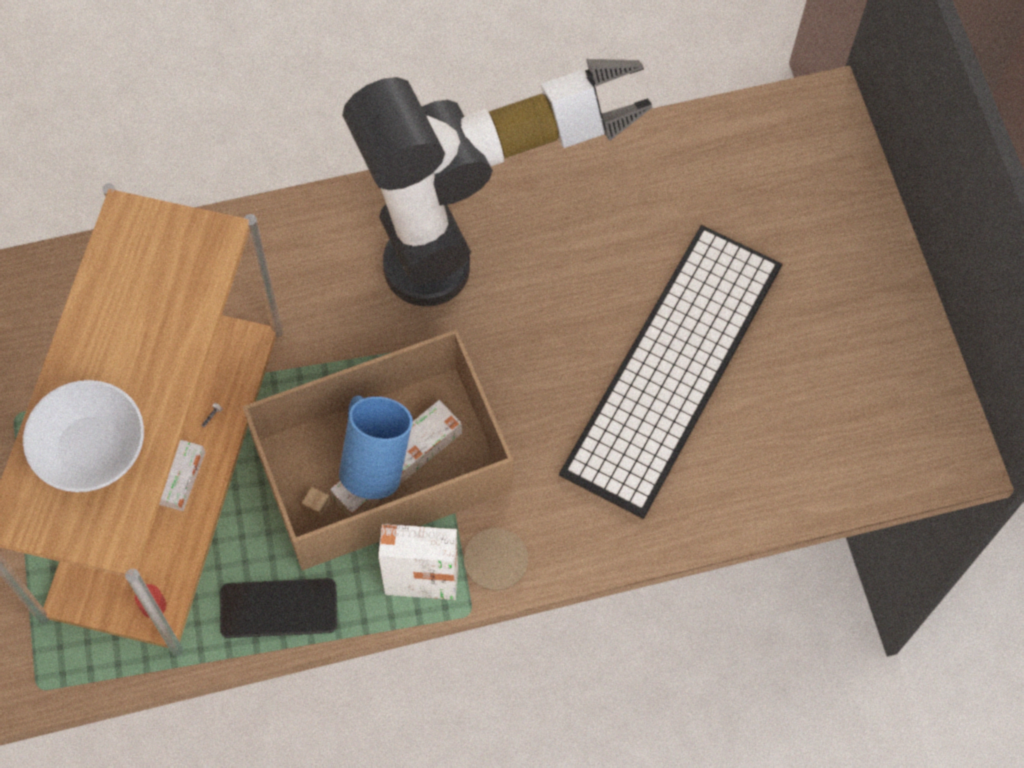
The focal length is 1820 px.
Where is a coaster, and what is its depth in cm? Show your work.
Position in the image: (495, 559)
Endpoints: (496, 528), (496, 589)
Size in the image = 589 - 528 = 61 px
Actual size ≈ 8.3 cm
Distance from the camera = focal length × actual size / size in the image = 1820 × 8.3 / 61 = 247.6 cm
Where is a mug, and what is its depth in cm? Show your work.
Position in the image: (374, 447)
Endpoints: (367, 498), (383, 397)
Size in the image = √((383 - 367)² + (498 - 397)²) = 102 px
Actual size ≈ 13.2 cm
Distance from the camera = focal length × actual size / size in the image = 1820 × 13.2 / 102 = 235.5 cm
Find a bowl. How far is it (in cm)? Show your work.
Position in the image: (83, 436)
Endpoints: (26, 455), (140, 417)
Size in the image = √((140 - 26)² + (455 - 417)²) = 120 px
Actual size ≈ 13.5 cm
Distance from the camera = focal length × actual size / size in the image = 1820 × 13.5 / 120 = 204.8 cm
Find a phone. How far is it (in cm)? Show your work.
Position in the image: (278, 608)
Endpoints: (220, 610), (336, 605)
Size in the image = √((336 - 220)² + (610 - 605)²) = 116 px
Actual size ≈ 15.1 cm
Distance from the camera = focal length × actual size / size in the image = 1820 × 15.1 / 116 = 236.9 cm
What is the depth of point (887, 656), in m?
3.255
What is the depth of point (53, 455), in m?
2.106
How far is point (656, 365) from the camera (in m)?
2.517
